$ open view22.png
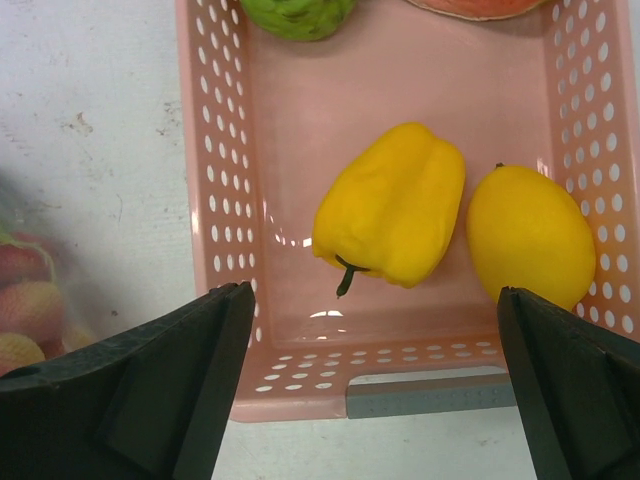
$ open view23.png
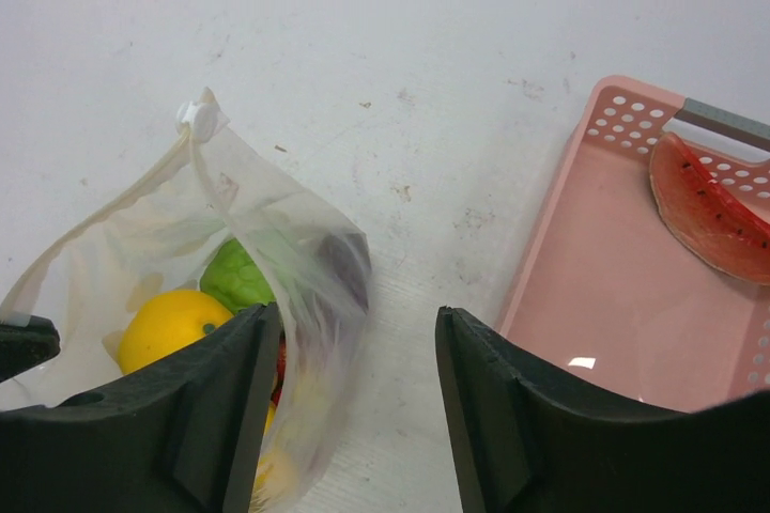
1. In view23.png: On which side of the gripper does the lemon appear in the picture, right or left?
Left
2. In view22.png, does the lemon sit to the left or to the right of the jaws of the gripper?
Right
